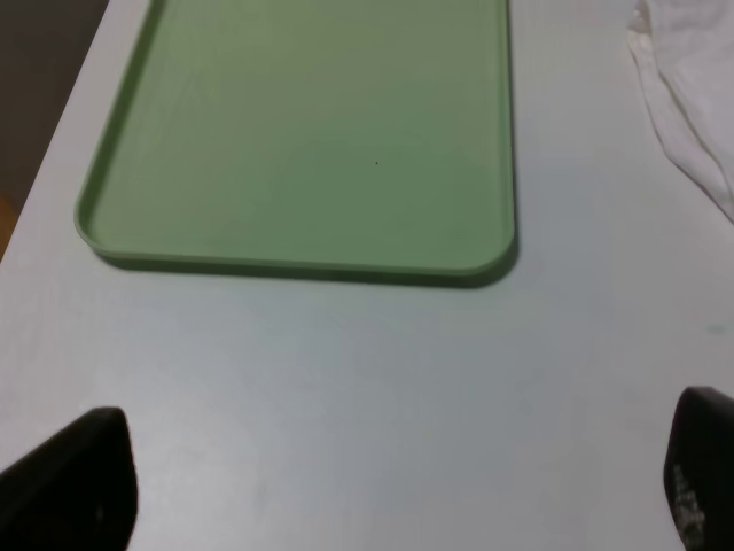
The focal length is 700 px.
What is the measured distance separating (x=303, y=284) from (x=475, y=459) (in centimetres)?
13.4

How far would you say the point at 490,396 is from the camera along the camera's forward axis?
362 millimetres

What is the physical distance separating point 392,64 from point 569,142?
13.2 centimetres

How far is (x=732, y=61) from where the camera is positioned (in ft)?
1.58

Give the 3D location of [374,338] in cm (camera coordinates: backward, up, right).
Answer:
(-37.9, -3.6, 0.5)

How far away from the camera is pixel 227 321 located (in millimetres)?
384

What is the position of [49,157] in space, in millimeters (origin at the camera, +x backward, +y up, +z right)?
(-444, 72, -199)

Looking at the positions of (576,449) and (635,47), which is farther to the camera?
(635,47)

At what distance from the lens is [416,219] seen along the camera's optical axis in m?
0.42

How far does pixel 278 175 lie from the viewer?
435mm

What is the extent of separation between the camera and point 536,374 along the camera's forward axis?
368 millimetres

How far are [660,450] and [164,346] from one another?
259mm

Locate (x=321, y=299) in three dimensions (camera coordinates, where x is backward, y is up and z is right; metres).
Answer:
(-0.392, -0.015, -0.025)

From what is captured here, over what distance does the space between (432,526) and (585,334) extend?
0.433 ft

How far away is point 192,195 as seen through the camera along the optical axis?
0.43 metres

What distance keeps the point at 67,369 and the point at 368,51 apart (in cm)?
28.7

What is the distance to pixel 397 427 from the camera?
35.4cm

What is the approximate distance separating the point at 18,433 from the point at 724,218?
0.40 meters

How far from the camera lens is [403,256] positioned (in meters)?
0.40

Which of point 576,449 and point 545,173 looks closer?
point 576,449

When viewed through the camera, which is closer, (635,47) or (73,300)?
(73,300)
